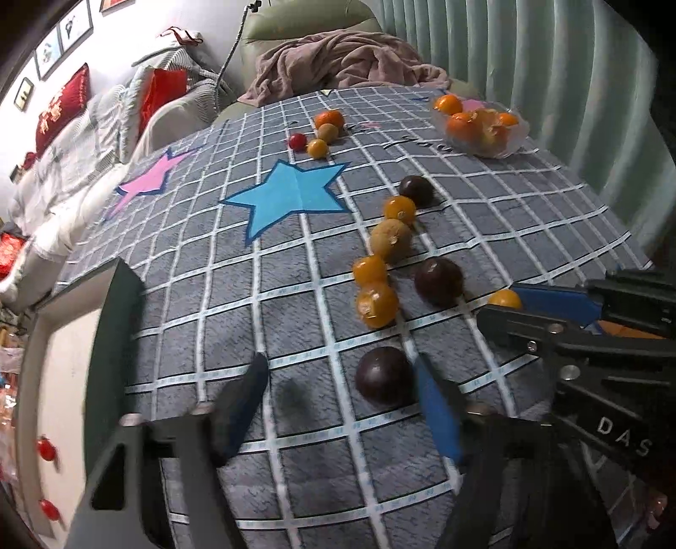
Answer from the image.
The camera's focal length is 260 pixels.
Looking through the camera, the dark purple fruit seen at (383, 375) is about 103 millimetres away.
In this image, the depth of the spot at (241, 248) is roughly 185 millimetres.
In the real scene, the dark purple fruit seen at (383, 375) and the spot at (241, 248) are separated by 141 millimetres, point to point.
